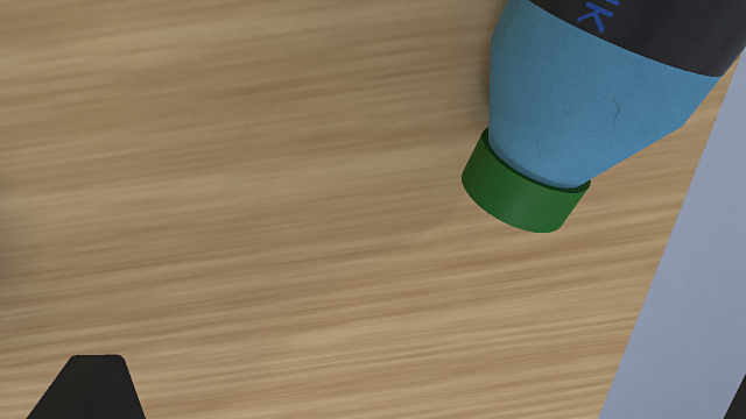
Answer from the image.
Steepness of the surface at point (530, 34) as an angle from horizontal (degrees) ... 69°
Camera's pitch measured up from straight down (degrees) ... 40°
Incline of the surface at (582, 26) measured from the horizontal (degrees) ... 47°
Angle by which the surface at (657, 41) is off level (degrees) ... 15°
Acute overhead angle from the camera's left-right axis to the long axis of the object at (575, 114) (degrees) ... 73°
